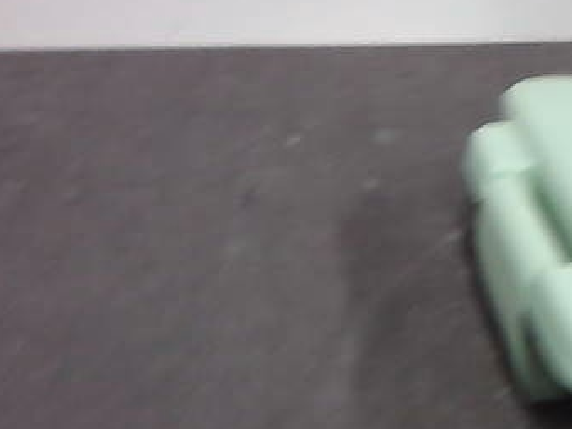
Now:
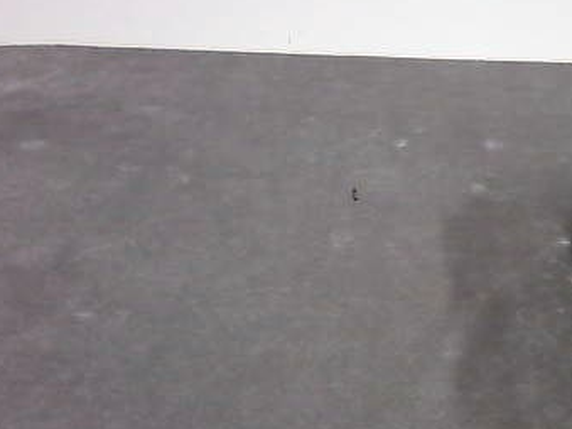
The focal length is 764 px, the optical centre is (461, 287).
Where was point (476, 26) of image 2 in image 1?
[364, 13]
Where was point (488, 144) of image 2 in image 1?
[379, 136]
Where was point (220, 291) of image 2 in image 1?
[115, 310]
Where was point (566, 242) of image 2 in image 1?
[455, 236]
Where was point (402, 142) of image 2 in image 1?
[293, 139]
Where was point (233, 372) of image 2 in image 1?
[133, 393]
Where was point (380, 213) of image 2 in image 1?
[275, 217]
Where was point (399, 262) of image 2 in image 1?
[295, 267]
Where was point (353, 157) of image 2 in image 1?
[245, 159]
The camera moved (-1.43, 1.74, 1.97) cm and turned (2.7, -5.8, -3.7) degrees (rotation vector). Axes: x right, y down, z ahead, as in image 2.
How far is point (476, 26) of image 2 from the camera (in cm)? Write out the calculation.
Match in image 1: (364, 13)
Lens distortion: small
Corrected for the turn = (364, 13) rotated by (-2.7, 5.8, 3.7) degrees = (459, 52)
Shift in y = 52 − 26 = 26 px
Pixels from centre = 52 − 287 = -235 px
Depth = (focal length × move down − pixels from centre × move ahead) ÷ shift = (764 × 1.74 − (-235) × 1.97) ÷ 26 = (1329.36 − (-462.95)) ÷ 26 = 1792.31 ÷ 26 = 68.9 cm
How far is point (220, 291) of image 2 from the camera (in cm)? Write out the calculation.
Match in image 1: (115, 310)
Lens distortion: small
Corrected for the turn = (115, 310) rotated by (-2.7, 5.8, 3.7) degrees = (202, 325)
Shift in y = 325 − 291 = 34 px
Pixels from centre = 325 − 287 = 38 px
Depth = (focal length × move down − pixels from centre × move ahead) ÷ shift = (764 × 1.74 − 38 × 1.97) ÷ 34 = (1329.36 − 74.86) ÷ 34 = 1254.5 ÷ 34 = 36.9 cm
